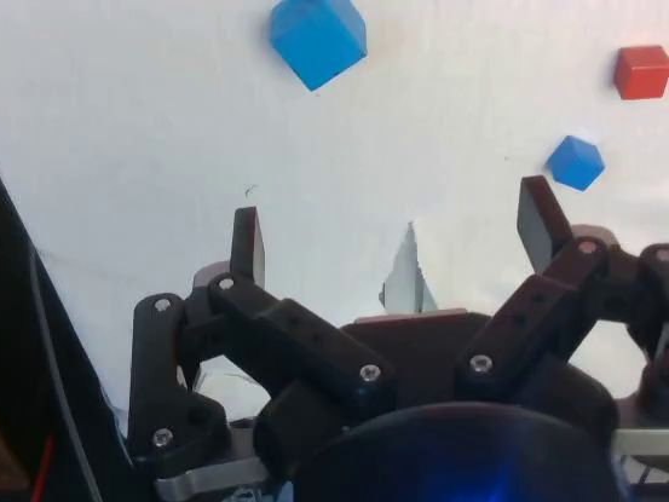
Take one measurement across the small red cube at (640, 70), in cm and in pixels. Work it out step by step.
Physical span ≈ 3.8 cm
Edge pixels: (640, 46), (640, 99)
Span in pixels = 99 − 46 = 53 px
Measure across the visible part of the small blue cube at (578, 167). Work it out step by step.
Physical span ≈ 4.2 cm
Edge pixels: (557, 146), (593, 182)
Span in pixels = √((593 − 557)² + (182 − 146)²) = 51 px
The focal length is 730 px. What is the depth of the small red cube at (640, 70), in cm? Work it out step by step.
Distance from the camera = focal length × physical span / span in pixels = 730 × 3.8 / 53 = 52.3 cm
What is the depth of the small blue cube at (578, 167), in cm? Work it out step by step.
Distance from the camera = focal length × physical span / span in pixels = 730 × 4.2 / 51 = 60.1 cm
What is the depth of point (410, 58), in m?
0.570
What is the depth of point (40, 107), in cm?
61.6
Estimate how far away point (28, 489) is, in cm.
124.0
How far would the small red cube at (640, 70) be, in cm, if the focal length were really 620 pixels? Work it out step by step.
Distance from the camera = focal length × physical span / span in pixels = 620 × 3.8 / 53 = 44.5 cm
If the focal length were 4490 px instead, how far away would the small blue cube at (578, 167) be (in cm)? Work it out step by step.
Distance from the camera = focal length × physical span / span in pixels = 4490 × 4.2 / 51 = 369.8 cm
